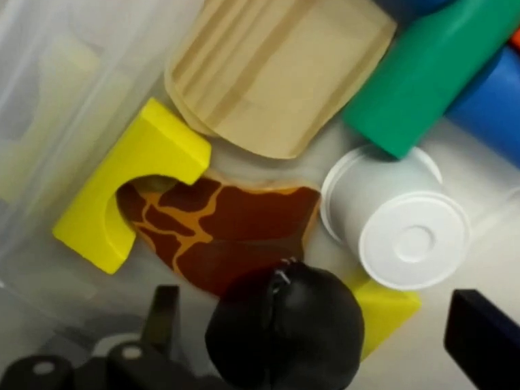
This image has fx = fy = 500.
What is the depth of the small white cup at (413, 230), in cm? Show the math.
Physical size: about 5.8 cm
Edges: (343, 157), (453, 272)
Size in the image = sqrt((453 - 343)^2 + (272 - 157)^2) = 159 px
Depth = focal length * physical size / size in the image = 500 * 5.8 / 159 = 18.2 cm
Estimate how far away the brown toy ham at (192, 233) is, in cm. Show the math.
Physical size: about 7.0 cm
Edges: (133, 226), (303, 246)
Size in the image = sqrt((303 - 133)^2 + (246 - 226)^2) = 171 px
Depth = focal length * physical size / size in the image = 500 * 7.0 / 171 = 20.5 cm
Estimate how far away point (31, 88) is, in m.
0.199
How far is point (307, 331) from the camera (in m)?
0.184
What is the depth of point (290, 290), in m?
0.187
